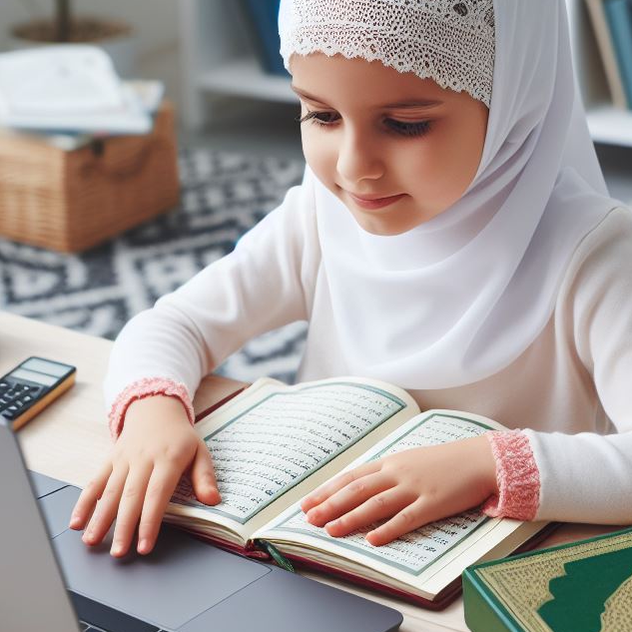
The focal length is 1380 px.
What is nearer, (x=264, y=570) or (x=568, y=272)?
(x=264, y=570)

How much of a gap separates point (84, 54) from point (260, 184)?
1.79ft

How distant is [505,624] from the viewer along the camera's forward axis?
0.81 metres

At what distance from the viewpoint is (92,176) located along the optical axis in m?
2.94

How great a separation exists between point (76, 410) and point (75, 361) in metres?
0.10

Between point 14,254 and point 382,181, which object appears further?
point 14,254

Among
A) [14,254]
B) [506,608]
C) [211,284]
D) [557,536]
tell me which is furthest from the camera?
[14,254]

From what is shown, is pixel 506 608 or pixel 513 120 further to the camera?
pixel 513 120

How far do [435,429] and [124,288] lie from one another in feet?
5.95

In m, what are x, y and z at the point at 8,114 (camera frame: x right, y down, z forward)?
(-0.65, -0.42, 2.88)

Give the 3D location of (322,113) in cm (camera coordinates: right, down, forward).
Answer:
(1, -16, 106)

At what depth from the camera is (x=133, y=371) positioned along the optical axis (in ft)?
3.76

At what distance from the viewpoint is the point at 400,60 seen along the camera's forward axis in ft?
3.28

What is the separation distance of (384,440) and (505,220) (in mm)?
217

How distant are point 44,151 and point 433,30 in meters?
1.97

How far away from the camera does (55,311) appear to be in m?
2.69

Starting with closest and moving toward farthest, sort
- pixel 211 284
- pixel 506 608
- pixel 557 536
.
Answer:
pixel 506 608, pixel 557 536, pixel 211 284

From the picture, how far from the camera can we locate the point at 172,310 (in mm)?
1256

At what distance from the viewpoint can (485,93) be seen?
41.5 inches

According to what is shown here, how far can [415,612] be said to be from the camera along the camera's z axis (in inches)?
35.5

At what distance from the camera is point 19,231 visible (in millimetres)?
3011

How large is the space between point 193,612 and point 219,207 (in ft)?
7.89

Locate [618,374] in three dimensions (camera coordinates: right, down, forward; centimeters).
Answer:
(23, 5, 107)
